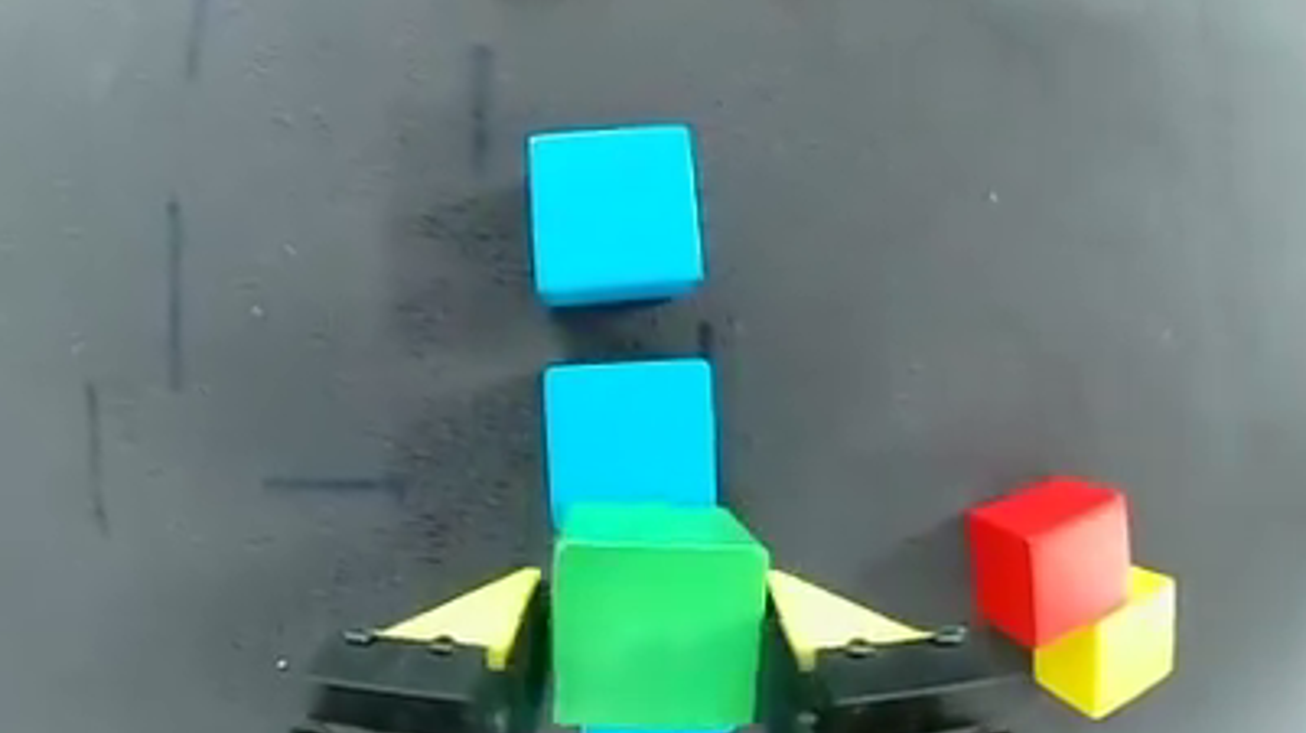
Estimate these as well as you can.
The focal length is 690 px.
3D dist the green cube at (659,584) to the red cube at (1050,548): 9.5 centimeters
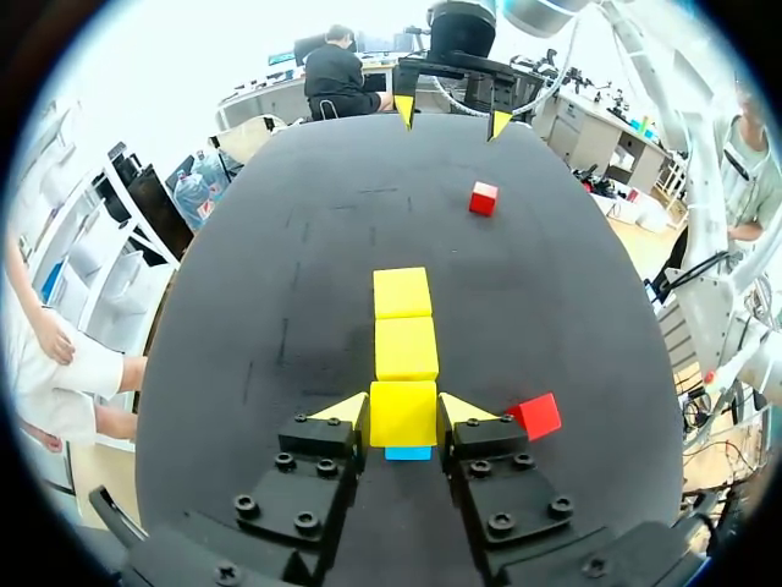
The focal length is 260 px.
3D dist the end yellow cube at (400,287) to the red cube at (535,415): 13.6 centimeters
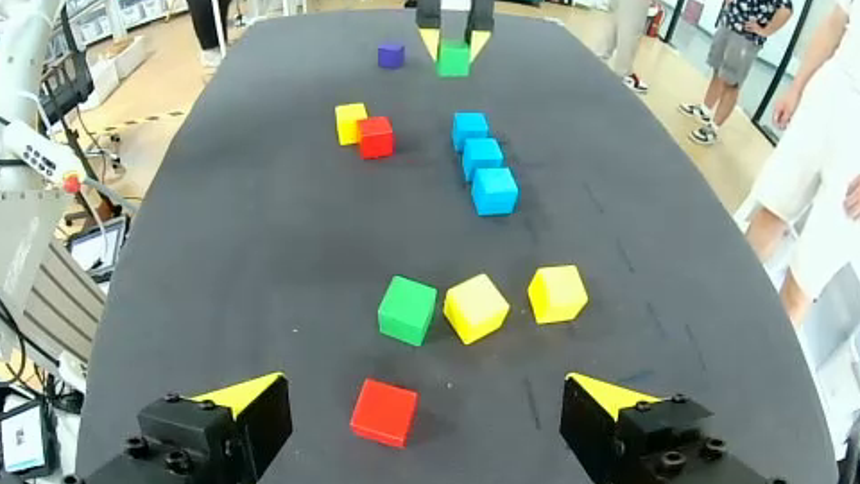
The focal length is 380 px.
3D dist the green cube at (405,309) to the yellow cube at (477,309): 4.5 centimeters
